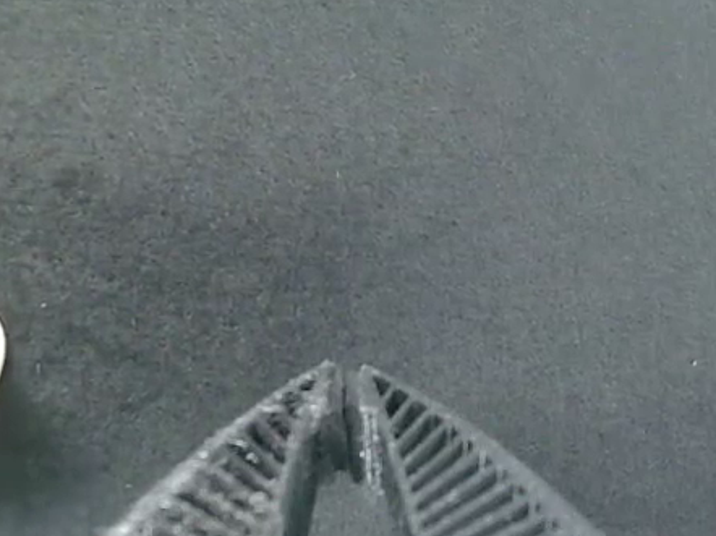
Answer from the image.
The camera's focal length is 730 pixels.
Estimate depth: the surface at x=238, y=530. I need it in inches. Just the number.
3.8

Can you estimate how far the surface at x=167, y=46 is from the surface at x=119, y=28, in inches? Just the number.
0.7

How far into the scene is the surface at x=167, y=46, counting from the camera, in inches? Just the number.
10.3

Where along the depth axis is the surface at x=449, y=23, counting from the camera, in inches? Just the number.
11.5

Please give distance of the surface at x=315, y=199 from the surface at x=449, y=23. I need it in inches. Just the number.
4.0

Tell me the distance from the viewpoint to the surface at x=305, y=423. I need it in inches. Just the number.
4.7

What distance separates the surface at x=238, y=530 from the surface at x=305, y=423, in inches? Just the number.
1.0

